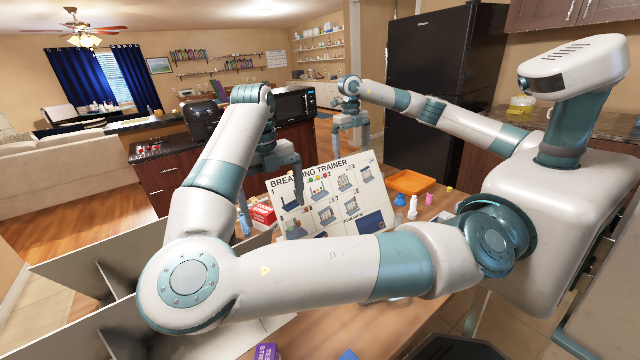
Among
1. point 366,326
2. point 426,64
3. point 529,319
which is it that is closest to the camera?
point 366,326

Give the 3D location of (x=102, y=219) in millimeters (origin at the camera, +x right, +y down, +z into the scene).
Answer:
(-2534, 460, 2767)

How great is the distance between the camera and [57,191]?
9.864ft

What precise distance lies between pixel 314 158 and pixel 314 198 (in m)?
1.925

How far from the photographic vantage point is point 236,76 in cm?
792.5

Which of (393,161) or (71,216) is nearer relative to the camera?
(393,161)

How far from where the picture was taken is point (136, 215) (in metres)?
2.777

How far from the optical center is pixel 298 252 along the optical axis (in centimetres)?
30.0

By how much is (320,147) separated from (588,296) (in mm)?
3972

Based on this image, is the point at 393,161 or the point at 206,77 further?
the point at 206,77

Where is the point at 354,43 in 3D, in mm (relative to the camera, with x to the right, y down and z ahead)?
(496, -1962, 3414)

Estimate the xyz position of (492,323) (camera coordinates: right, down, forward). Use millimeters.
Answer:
(996, 829, 1372)

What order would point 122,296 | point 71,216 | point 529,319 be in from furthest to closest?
point 71,216
point 529,319
point 122,296

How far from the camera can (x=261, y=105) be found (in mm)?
438

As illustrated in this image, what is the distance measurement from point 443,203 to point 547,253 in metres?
0.620

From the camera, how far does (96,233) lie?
2.527m

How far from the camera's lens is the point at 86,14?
4.061 metres

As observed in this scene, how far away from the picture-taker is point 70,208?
307.7 cm

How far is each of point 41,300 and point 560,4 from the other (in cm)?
420.5

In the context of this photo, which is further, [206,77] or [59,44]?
[206,77]

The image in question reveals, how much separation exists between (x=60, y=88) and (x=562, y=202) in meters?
8.870

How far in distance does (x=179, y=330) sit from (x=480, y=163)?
229.3cm

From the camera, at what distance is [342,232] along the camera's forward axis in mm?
810
